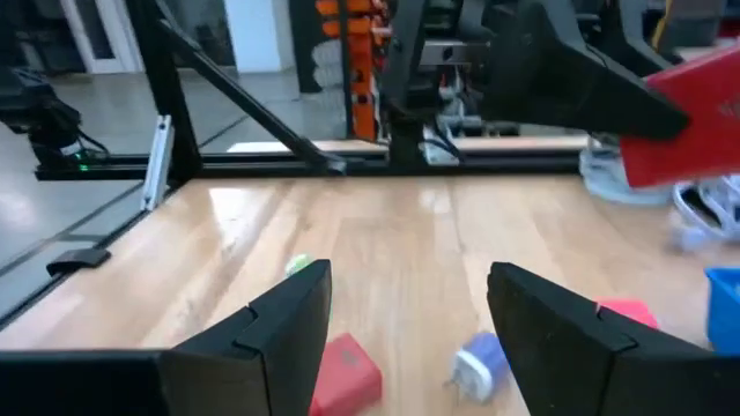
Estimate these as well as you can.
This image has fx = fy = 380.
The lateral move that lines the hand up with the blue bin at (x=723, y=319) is 23.7 centimeters to the right.
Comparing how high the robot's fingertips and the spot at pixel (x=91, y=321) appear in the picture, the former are higher.
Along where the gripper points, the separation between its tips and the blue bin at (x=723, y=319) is 12.2 centimeters.
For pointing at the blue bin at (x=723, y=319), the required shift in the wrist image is down.
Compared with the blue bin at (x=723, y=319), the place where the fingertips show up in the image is higher.
